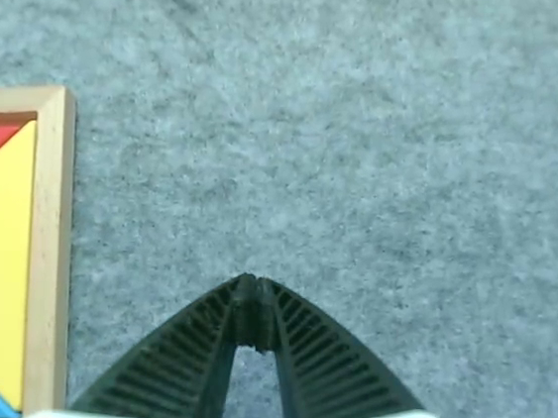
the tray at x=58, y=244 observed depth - 6 in
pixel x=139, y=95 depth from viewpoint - 7 in
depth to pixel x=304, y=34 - 7 in
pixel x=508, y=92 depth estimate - 6 in
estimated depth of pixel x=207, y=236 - 6 in
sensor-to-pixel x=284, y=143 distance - 6 in
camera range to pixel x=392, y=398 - 3 in
